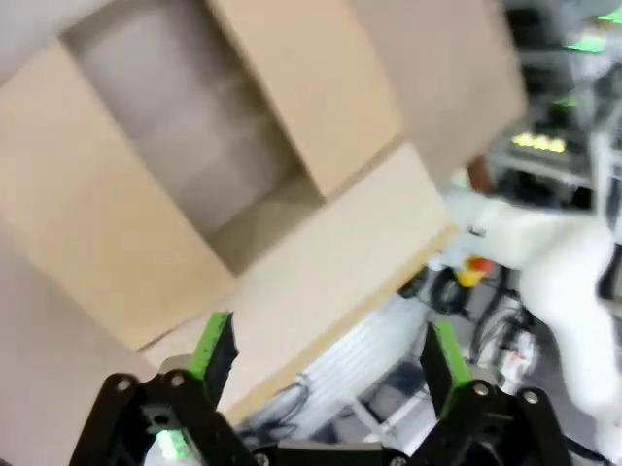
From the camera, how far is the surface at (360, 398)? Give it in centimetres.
Approximately 84.8cm.
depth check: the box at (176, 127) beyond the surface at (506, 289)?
No.
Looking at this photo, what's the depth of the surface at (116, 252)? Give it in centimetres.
Approximately 25.3cm.
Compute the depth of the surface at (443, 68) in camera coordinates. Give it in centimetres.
Approximately 48.4cm.
